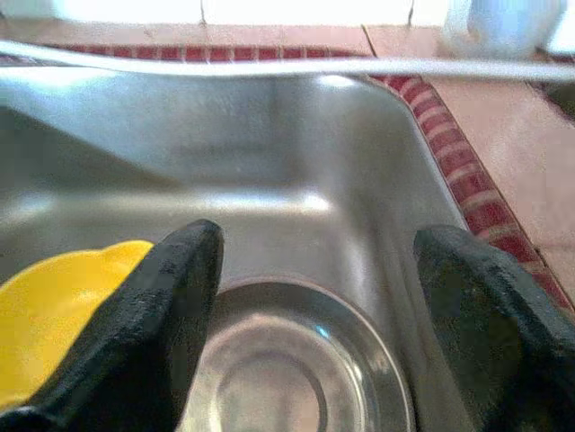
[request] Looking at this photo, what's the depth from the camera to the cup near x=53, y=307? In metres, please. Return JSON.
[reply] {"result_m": 0.256}
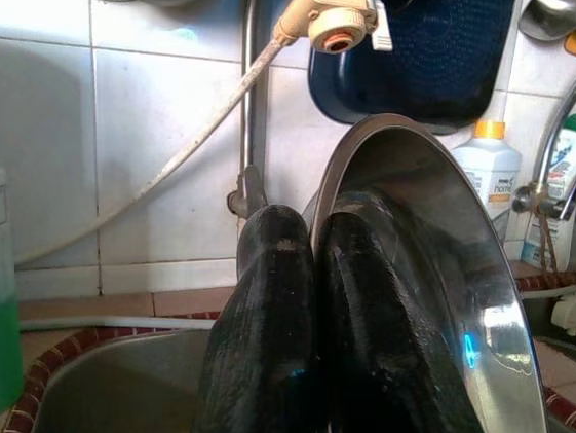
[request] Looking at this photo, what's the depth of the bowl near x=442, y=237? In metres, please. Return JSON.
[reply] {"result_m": 0.218}
